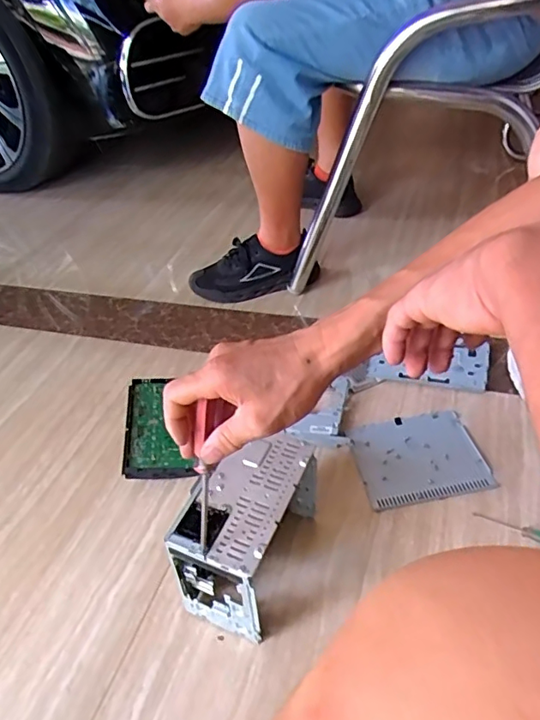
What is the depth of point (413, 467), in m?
0.804
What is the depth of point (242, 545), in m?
0.581
